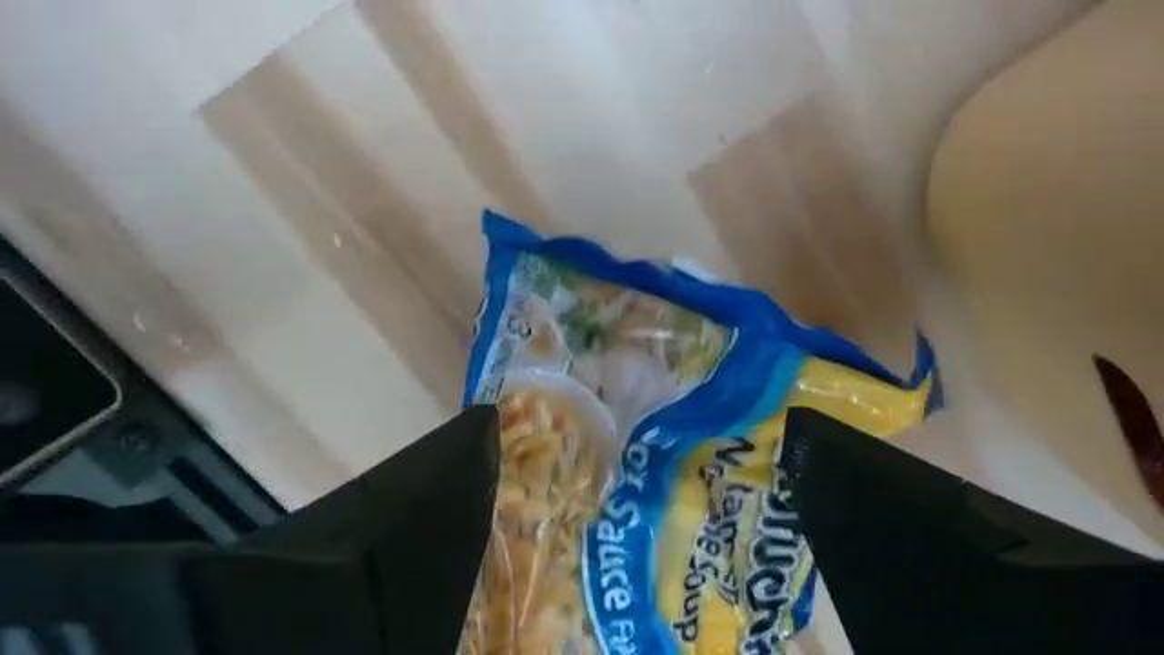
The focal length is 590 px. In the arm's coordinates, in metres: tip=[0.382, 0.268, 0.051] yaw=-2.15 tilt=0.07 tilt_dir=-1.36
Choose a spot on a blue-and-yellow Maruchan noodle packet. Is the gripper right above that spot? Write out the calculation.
Blue-and-yellow Maruchan noodle packet: at (644, 366)
Going straight down, the gripper lands at: (647, 424)
Gap right in the image ≈ 0.001 m
Gap up in the image ≈ 0.010 m
Image right, in the arm's axes = (cos(yaw), sin(yaw)) = (cos(-2.15), sin(-2.15)) = (-0.547, -0.837)
Image up, in the arm's axes = (-sin(yaw), cos(yaw)) = (0.837, -0.547)
Move = gap right · image right + gap up · image up = 0.001 · (-0.547, -0.837) + 0.010 · (0.837, -0.547) = (0.008, -0.006) m
Goal = tip + move = (0.382, 0.268) + (0.008, -0.006) = (0.390, 0.262) m
Distance to move = √(0.008² + (-0.006)²) = 0.010 m
Lined up (within 0.02 m)? 0.010 < 0.02, so yes
